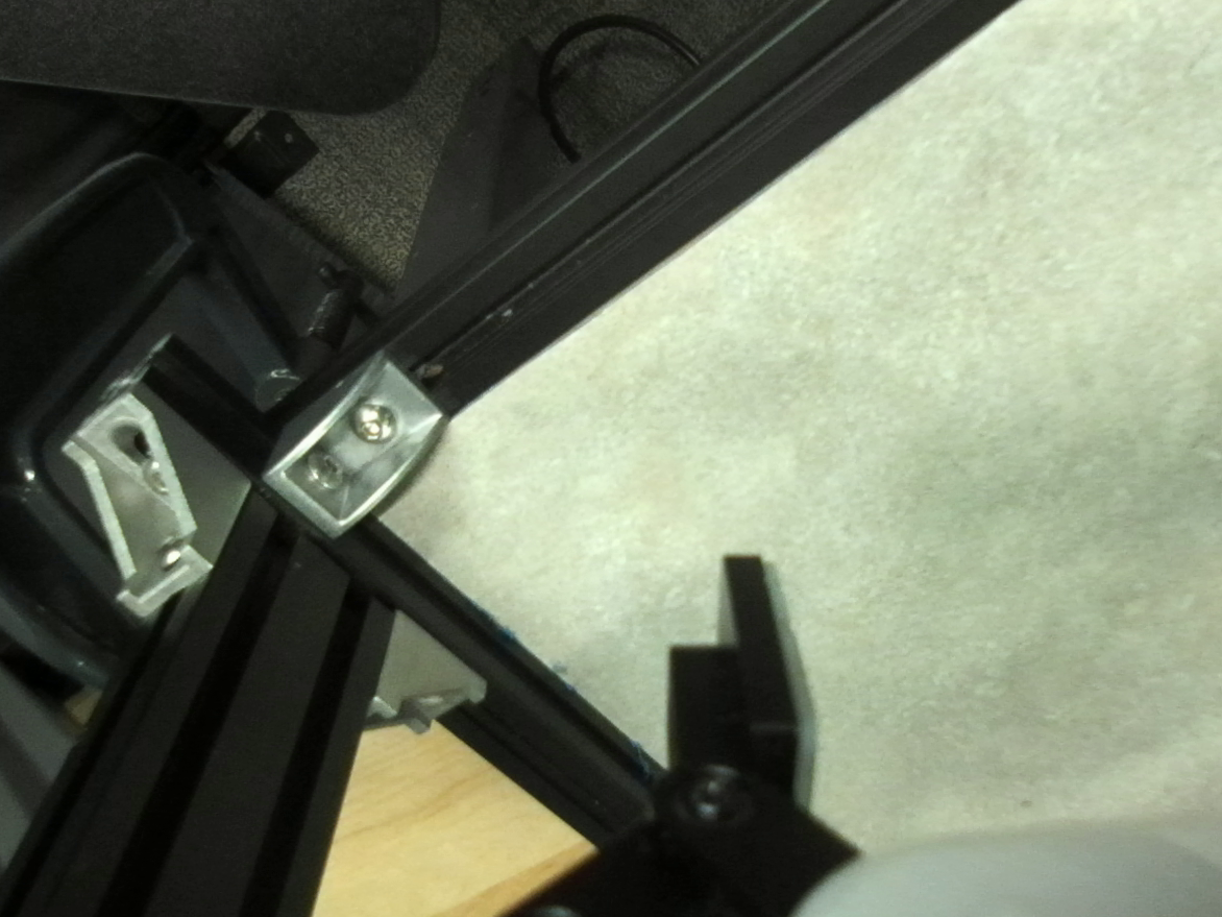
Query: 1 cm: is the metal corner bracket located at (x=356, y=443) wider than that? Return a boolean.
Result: true
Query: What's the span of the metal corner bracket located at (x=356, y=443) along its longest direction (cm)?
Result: 3.5
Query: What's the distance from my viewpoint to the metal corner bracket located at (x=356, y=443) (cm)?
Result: 22.6
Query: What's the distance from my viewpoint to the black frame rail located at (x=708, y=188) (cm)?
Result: 20.2
